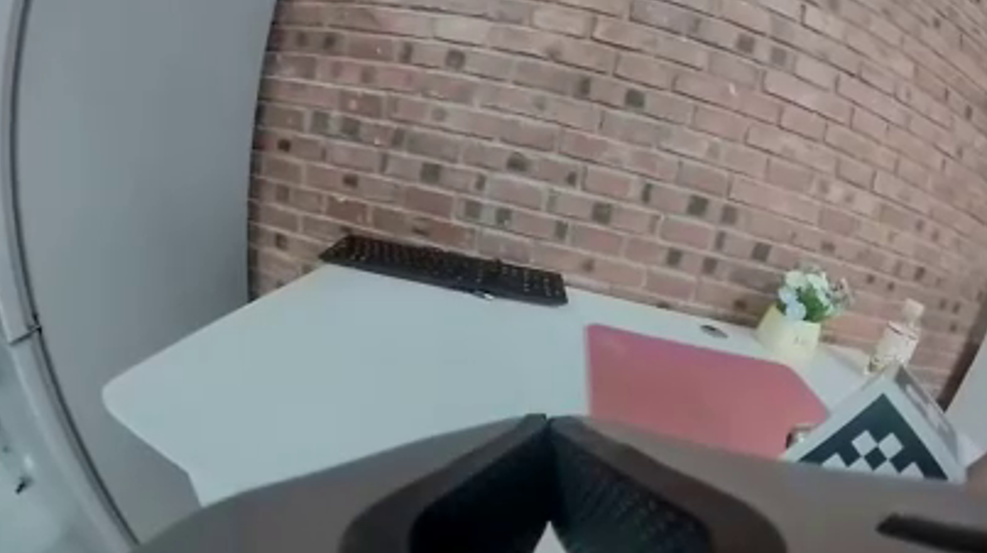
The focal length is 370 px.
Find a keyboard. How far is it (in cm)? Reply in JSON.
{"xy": [444, 270], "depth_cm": 63.9}
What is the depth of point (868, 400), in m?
0.13
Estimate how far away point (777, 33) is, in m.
0.64
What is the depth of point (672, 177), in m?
0.72
